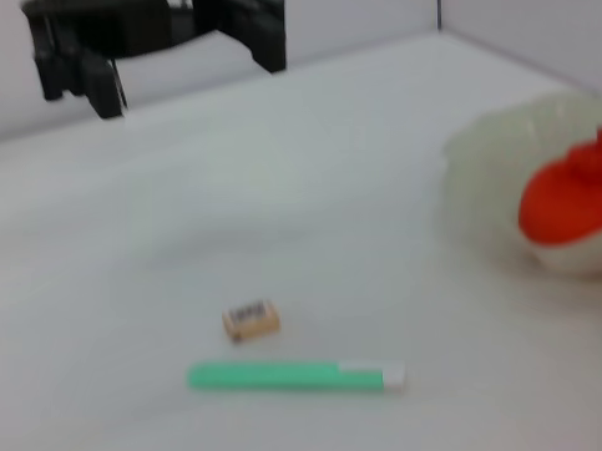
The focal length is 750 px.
Please determine how far apart the eraser near [251, 319] and the glue near [293, 375] are. Answer in cm. Answer: Roughly 5.7cm.
how far away is pixel [107, 146] from the orange near [592, 194]
Answer in cm. Answer: Roughly 48.9cm.
Of the orange near [592, 194] and pixel [408, 9], which lies nearer to the camera? Answer: The orange near [592, 194].
Given pixel [109, 249] and the eraser near [251, 319], return the one farther from the camera. Answer: Pixel [109, 249].
How far is pixel [107, 146] beyond pixel [289, 198] as seen from the camera (cm)? Answer: Roughly 15.0cm.
